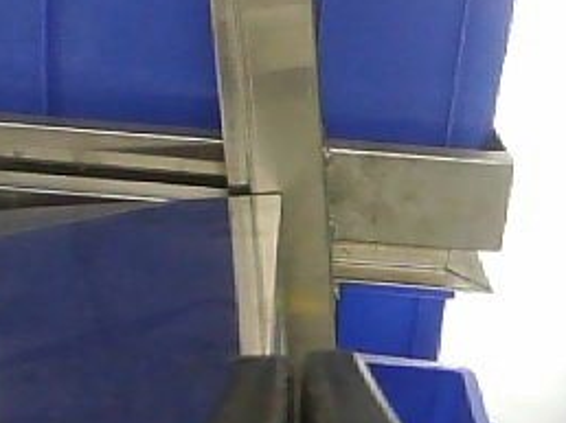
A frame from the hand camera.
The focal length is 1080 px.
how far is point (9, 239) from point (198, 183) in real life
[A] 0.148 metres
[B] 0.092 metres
[A]
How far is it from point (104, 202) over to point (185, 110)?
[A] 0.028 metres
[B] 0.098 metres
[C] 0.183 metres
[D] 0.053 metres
[B]
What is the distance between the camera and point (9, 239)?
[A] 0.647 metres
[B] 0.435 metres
[A]
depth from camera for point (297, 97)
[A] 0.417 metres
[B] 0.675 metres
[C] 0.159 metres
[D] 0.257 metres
[B]
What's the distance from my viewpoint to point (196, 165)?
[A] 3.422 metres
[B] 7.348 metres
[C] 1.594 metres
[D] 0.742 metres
[D]
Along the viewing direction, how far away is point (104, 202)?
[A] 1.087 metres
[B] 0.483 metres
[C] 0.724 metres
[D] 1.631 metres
[C]
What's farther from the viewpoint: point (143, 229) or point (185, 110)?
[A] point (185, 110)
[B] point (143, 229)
[A]
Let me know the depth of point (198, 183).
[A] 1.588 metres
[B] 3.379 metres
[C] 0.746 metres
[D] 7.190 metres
[C]
